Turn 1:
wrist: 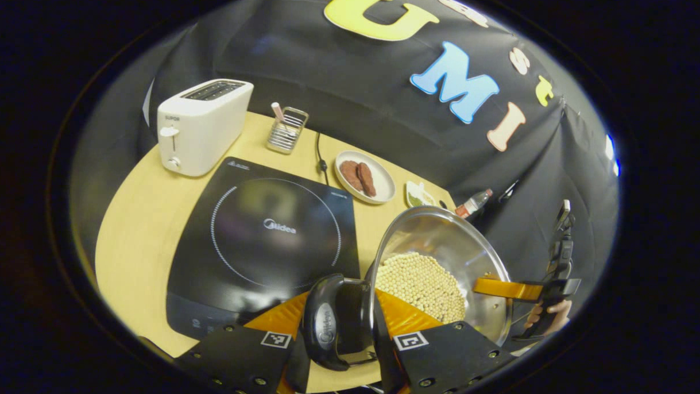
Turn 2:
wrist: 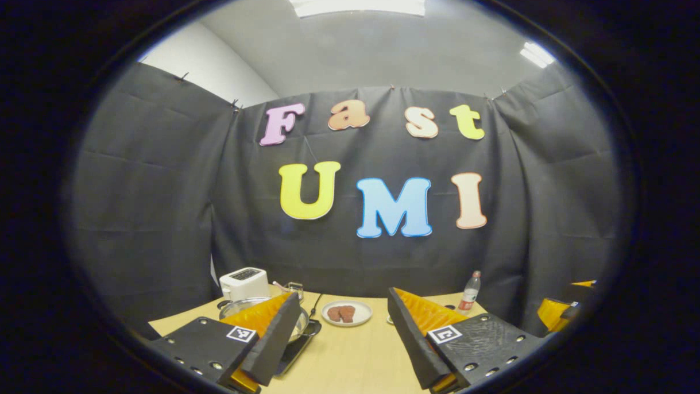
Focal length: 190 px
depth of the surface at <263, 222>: 959 mm
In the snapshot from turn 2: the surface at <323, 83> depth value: 2166 mm
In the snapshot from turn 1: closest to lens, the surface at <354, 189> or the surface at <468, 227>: the surface at <468, 227>
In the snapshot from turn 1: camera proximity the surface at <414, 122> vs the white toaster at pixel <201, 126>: the white toaster at pixel <201, 126>
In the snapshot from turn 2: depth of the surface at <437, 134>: 906 mm
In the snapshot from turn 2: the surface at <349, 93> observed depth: 1044 mm
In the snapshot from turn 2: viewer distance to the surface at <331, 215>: 916 mm
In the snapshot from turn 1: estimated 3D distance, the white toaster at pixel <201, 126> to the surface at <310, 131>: 451 mm
